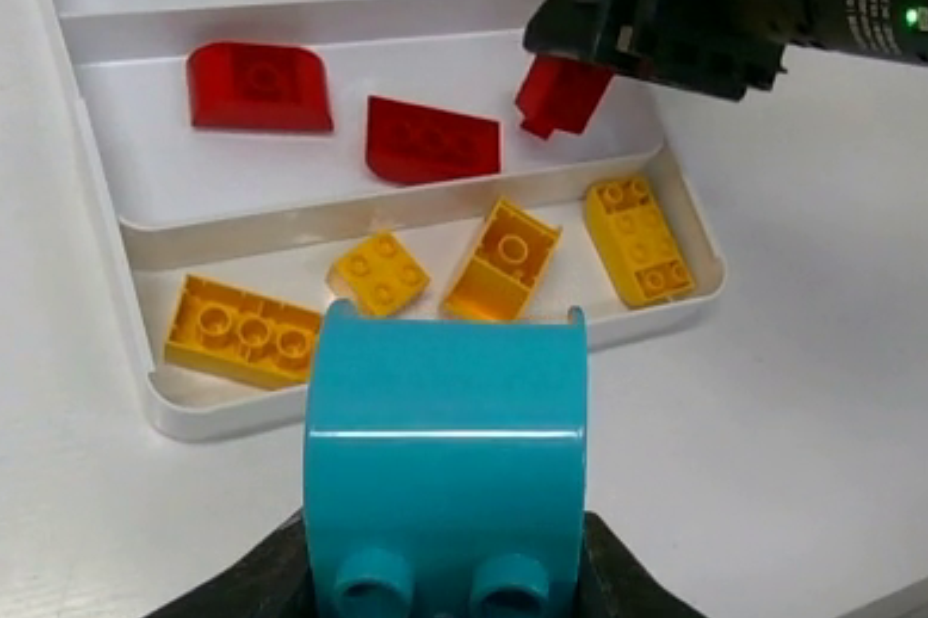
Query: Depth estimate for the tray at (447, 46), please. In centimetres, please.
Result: 47.4 cm.
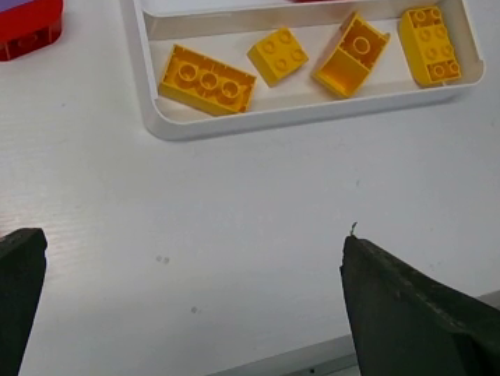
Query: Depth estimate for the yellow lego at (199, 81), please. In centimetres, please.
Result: 38.6 cm.
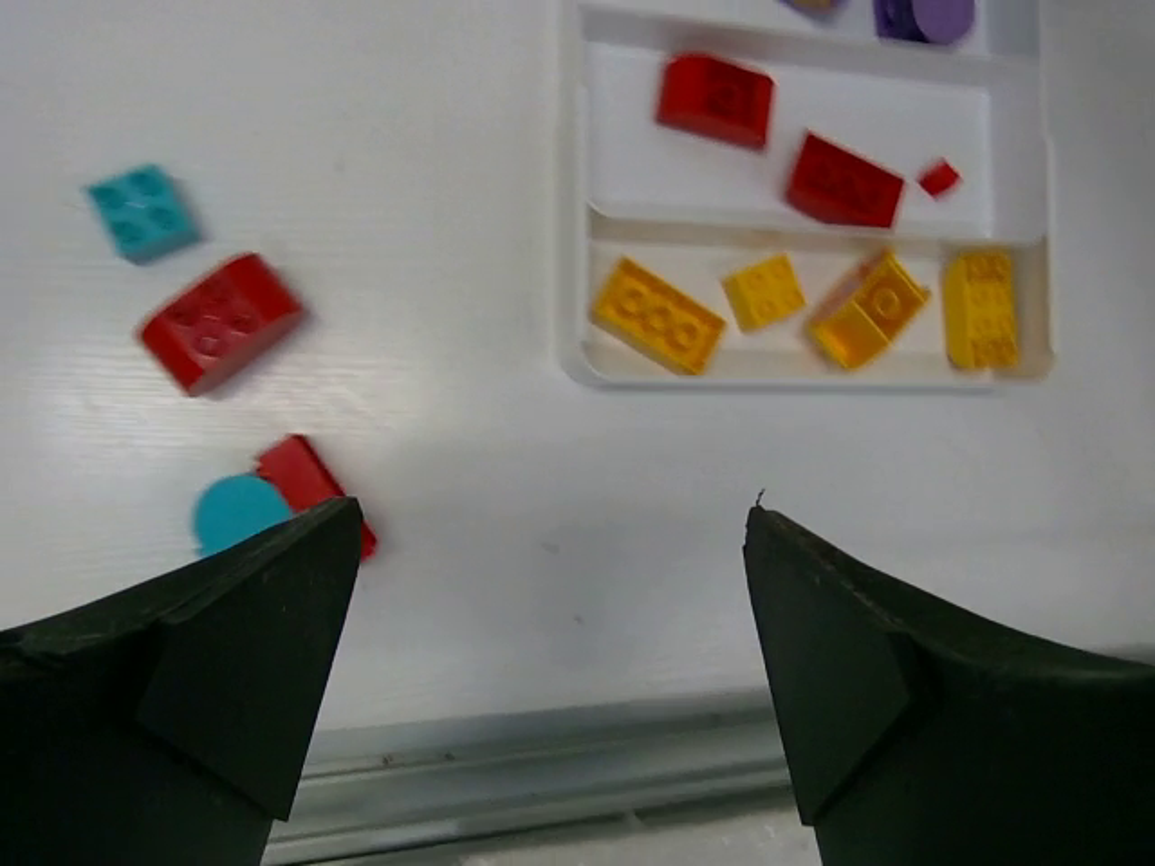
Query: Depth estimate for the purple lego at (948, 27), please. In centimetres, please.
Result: 37.4 cm.
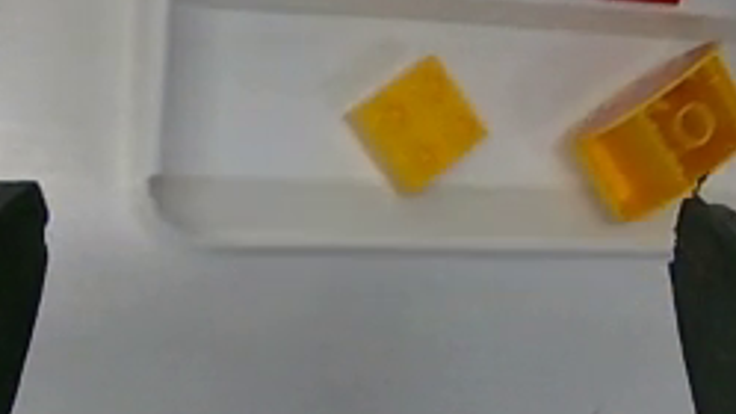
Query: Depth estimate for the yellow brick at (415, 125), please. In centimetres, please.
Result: 36.3 cm.
